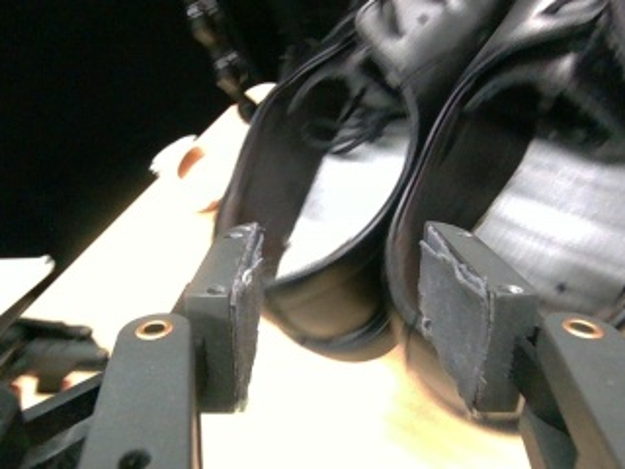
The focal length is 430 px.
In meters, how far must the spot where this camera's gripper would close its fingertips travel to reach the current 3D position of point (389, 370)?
0.22

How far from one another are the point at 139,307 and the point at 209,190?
0.16 meters

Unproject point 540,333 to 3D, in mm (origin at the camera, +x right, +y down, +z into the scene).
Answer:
(37, 16, 70)

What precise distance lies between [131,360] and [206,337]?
0.01 meters

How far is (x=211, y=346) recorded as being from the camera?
7.2 cm

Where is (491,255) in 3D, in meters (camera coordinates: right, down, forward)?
(0.035, 0.004, 0.084)

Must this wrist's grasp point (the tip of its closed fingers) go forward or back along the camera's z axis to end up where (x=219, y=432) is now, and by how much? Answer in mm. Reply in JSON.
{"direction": "forward", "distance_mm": 205}

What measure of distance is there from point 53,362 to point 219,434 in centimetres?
12.8

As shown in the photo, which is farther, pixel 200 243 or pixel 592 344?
pixel 200 243

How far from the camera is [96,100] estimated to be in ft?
2.52

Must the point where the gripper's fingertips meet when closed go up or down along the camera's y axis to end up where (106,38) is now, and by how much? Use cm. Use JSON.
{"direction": "up", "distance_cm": 35.7}

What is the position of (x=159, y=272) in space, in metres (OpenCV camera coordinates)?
(-0.163, 0.040, 0.448)

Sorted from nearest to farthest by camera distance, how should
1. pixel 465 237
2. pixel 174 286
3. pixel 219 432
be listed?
pixel 465 237, pixel 219 432, pixel 174 286

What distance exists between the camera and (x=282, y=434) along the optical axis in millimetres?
303

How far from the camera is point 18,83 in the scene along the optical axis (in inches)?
26.79

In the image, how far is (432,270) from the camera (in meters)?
0.10

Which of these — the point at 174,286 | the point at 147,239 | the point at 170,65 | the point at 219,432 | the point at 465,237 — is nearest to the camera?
the point at 465,237

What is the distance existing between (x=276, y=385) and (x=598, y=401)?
29.6cm

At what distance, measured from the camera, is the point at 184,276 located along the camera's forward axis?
0.43 meters

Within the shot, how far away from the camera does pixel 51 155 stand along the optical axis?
2.441 ft

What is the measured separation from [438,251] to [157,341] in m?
0.06

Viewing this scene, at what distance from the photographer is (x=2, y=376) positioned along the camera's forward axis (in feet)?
0.82

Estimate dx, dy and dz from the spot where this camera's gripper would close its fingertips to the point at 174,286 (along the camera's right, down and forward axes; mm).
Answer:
(-147, 46, 315)

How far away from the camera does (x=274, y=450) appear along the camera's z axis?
0.30 m

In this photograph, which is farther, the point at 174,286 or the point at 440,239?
the point at 174,286

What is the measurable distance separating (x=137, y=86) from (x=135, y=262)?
1.600 feet

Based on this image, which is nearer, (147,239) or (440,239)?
(440,239)
